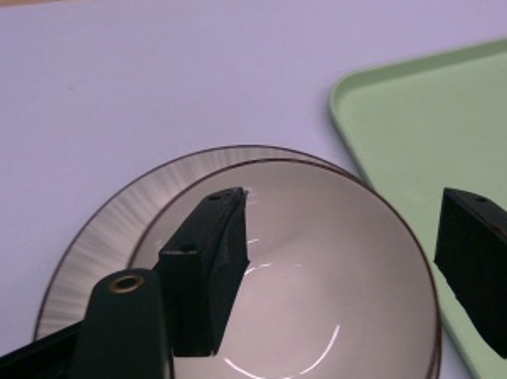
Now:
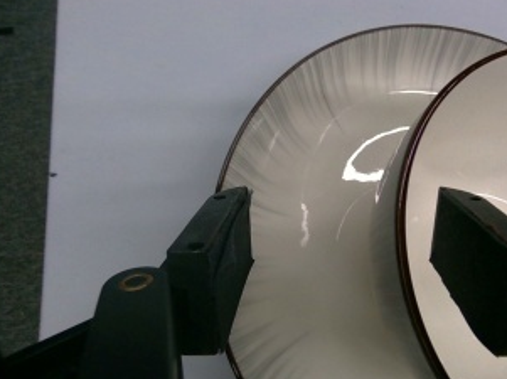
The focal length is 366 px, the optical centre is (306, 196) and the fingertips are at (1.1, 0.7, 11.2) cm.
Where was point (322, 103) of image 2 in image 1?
[137, 224]
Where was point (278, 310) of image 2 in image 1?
out of view
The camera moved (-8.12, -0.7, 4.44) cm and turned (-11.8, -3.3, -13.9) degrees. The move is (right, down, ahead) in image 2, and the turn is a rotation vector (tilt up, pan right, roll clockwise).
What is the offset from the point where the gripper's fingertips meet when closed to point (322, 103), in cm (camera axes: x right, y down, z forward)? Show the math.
Same point in image 1: (137, 224)
Lens distortion: small
Corrected for the turn = (137, 224) rotated by (11.8, 3.3, 13.9) degrees = (167, 110)
Shift in x = 167 - 322 = -155 px
Pixels from centre = 167 - 306 = -139 px
Depth = (focal length * move right - pixels from centre * move ahead) / shift = (366 * (-8.12) - (-139) * 4.44) / (-155) = (-2971.92 - (-617.16)) / (-155) = -2354.76 / (-155) = 15.2 cm
Right of the camera = (x - centre x) * depth / focal length = (322 - 306) * 15.2 / 366 = 0.7 cm
Down from the camera = (y - centre y) * depth / focal length = (103 - 196) * 15.2 / 366 = -3.9 cm
From the fingertips = (right, down, depth) - fingertips = (0.7, -3.9, 15.2) - (1.1, 0.7, 11.2) = (-0.4, -4.6, 4.0) cm
Between the fingers? no
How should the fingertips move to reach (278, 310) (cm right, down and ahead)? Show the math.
Same point in image 1: out of view, so can't triangulate
Depth by eye ~ 13.4 cm
Right of the camera = (x - centre x) * depth / focal length = (278 - 306) * 13.4 / 366 = -1.0 cm
Down from the camera = (y - centre y) * depth / focal length = (310 - 196) * 13.4 / 366 = 4.2 cm
From the fingertips = (right, down, depth) - fingertips = (-1.0, 4.2, 13.4) - (1.1, 0.7, 11.2) = (-2.1, 3.5, 2.2) cm
Between the fingers? no
